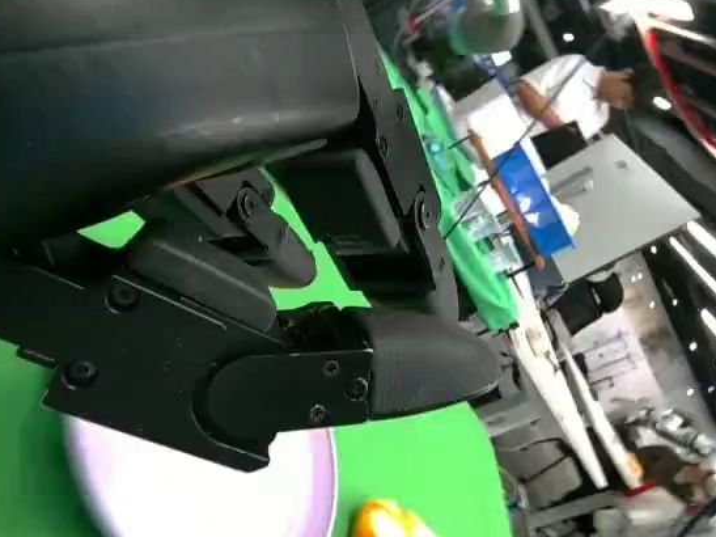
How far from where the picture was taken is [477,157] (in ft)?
4.344

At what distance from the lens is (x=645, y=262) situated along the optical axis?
5016 millimetres

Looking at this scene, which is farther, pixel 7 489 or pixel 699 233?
pixel 699 233

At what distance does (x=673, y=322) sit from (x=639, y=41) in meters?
3.292

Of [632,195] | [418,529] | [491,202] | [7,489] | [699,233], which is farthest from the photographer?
[699,233]

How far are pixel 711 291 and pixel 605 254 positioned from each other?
4.519 m

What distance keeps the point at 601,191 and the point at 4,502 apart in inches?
61.62

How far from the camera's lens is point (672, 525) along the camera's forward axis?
86.64 inches

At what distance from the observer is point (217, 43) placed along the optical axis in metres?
0.065

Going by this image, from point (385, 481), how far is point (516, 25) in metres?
1.355

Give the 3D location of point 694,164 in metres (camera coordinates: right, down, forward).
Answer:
(3.499, -1.089, 5.237)

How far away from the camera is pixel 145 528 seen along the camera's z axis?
23.4 cm

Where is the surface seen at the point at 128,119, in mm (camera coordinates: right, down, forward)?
(-26, -17, 58)

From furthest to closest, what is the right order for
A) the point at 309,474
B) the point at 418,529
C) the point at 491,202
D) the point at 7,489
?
the point at 491,202 > the point at 418,529 > the point at 309,474 > the point at 7,489

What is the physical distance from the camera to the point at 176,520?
0.250 m

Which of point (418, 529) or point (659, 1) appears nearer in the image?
point (418, 529)

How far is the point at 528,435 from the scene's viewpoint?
364.8 cm

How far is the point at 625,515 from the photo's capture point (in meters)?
2.310

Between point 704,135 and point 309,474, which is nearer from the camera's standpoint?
point 309,474

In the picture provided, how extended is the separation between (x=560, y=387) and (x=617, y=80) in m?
1.716

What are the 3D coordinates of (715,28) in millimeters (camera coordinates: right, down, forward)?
(3557, -2405, 4988)

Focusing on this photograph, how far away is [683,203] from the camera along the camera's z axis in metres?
1.304

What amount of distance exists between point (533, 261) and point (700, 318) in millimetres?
4853
